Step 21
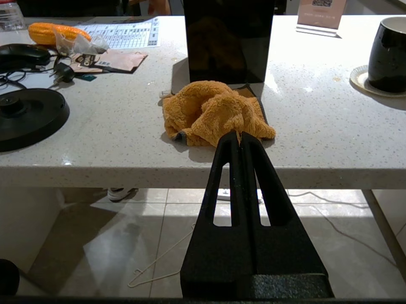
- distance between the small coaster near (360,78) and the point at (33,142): 52 centimeters.
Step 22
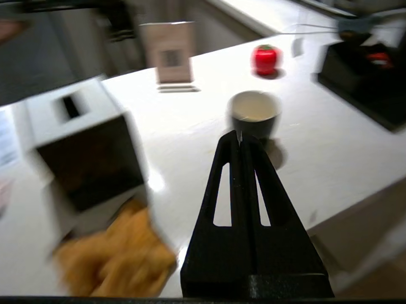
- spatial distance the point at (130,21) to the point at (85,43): 48 centimeters.
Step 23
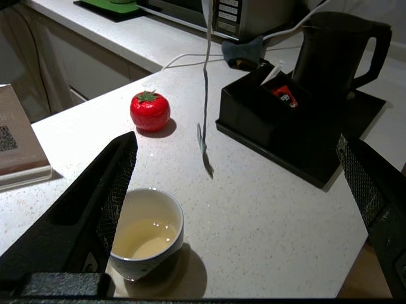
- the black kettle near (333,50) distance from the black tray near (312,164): 23 centimeters.
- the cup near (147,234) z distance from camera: 35 centimeters.
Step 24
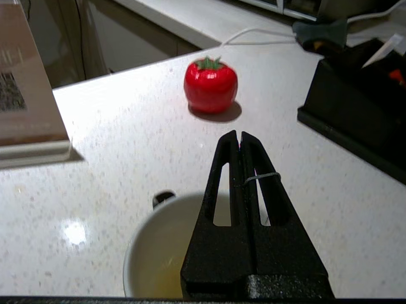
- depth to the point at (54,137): 33 centimeters.
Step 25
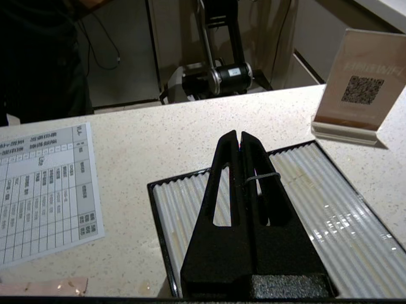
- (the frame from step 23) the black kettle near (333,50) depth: 51 centimeters.
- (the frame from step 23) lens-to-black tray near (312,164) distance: 48 centimeters.
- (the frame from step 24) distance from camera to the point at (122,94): 43 centimeters.
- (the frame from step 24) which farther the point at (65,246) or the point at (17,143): The point at (17,143).
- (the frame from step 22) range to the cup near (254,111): 53 centimeters.
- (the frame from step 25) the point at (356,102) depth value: 39 centimeters.
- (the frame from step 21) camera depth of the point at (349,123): 38 centimeters.
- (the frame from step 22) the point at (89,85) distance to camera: 45 centimeters.
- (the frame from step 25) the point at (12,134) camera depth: 43 centimeters.
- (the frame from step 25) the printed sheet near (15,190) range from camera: 36 centimeters.
